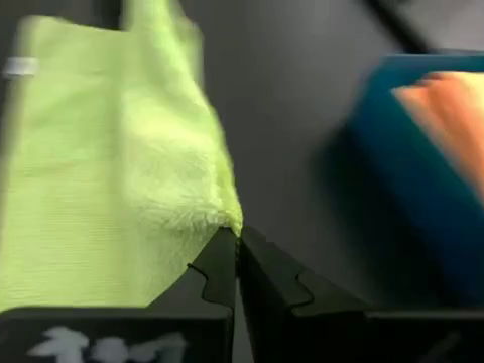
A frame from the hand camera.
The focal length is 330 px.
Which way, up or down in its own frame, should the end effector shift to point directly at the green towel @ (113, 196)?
down
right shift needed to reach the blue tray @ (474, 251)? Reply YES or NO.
YES.
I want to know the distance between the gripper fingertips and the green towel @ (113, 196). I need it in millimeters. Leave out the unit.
138
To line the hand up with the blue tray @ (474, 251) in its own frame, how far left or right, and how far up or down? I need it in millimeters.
169 to the right; 62 down
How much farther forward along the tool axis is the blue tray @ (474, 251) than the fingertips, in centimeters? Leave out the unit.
8.9
